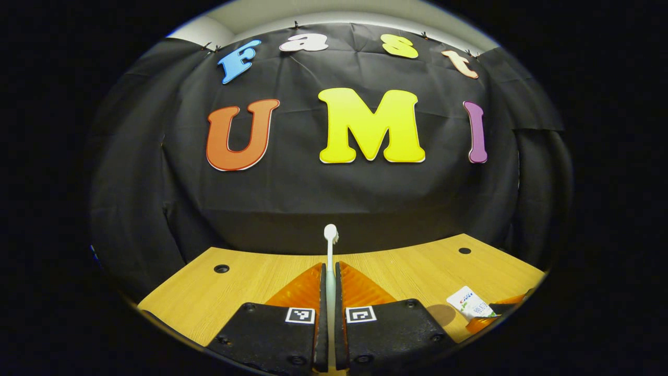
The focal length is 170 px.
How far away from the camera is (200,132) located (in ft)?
1.513

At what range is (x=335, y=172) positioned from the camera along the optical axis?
1.621 feet

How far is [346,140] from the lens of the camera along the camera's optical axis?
487 mm

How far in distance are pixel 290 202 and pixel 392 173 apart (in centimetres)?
32.6

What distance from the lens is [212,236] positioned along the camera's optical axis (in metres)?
0.500

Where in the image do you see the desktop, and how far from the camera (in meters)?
(235,287), 0.299 meters

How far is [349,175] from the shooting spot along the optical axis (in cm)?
49.3

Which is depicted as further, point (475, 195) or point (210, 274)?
point (475, 195)

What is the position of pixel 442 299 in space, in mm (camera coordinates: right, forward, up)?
(246, 237, -270)

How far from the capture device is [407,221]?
509 mm

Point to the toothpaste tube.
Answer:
(472, 303)

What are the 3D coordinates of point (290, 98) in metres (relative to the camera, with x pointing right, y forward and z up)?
(-0.145, 0.477, 0.373)

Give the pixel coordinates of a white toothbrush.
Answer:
(331,235)

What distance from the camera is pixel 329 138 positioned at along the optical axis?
487mm

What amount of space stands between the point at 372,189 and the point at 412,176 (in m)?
0.141

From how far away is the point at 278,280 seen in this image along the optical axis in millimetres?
361

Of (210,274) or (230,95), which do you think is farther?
(230,95)

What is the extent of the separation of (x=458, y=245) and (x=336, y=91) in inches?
30.27

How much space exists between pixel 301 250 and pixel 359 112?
544 mm
